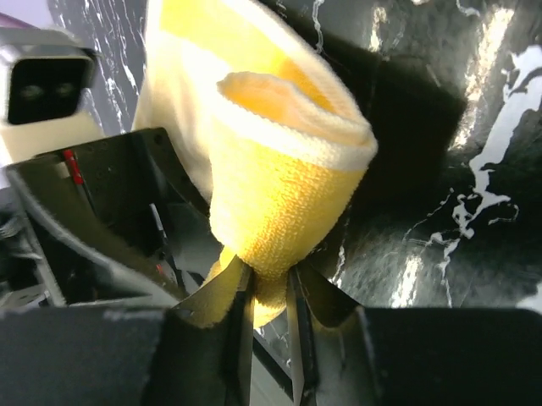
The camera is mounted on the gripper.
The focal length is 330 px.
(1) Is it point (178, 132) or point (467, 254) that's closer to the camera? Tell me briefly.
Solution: Going with point (467, 254).
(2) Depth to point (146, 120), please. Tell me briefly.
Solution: 8.4 inches from the camera.
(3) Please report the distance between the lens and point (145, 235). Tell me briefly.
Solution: Somewhere near 8.3 inches.
